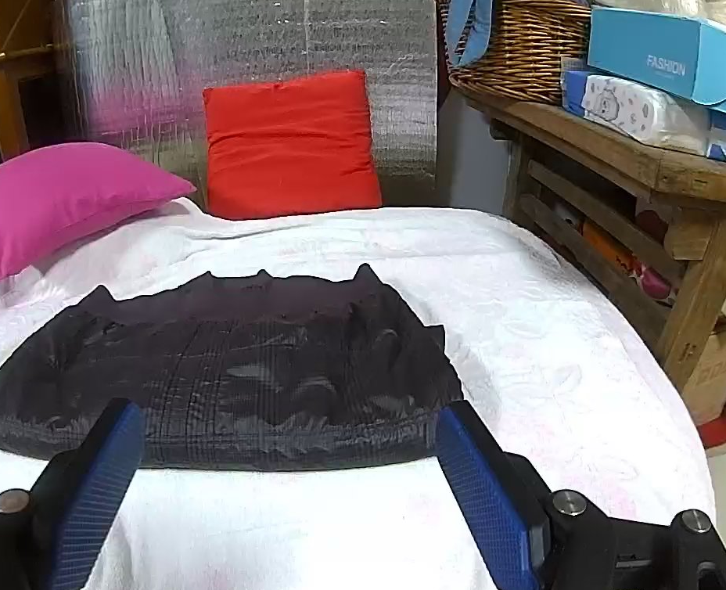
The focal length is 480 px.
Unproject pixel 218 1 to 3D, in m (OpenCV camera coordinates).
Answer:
(-0.337, -0.736, 0.999)

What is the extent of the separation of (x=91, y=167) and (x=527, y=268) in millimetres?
806

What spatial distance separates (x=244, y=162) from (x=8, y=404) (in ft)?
2.589

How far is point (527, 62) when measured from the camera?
786mm

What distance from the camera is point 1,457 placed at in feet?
1.315

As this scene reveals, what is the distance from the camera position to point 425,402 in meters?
0.451

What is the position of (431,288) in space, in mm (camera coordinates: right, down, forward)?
(105, -10, 729)

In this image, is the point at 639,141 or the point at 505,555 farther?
the point at 639,141

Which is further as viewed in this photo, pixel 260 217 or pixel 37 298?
pixel 260 217

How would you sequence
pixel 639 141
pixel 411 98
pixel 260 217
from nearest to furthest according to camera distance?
pixel 639 141
pixel 260 217
pixel 411 98

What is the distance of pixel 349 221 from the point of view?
0.962 m

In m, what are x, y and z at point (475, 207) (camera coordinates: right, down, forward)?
(0.345, -0.259, 1.415)

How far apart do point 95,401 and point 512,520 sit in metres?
0.457

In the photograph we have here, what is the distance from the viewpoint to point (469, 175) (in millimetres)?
1356

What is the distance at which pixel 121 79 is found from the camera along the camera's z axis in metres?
1.066

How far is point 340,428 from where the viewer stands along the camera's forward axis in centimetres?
42.7

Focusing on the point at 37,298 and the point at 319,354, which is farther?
the point at 37,298

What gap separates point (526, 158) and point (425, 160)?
0.301 m

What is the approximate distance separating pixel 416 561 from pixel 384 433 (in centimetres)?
12.2

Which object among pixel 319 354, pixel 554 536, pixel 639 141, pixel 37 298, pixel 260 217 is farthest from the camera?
pixel 260 217

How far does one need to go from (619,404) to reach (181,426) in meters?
0.489

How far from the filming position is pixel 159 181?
81.2cm

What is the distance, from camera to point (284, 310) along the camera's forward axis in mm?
595
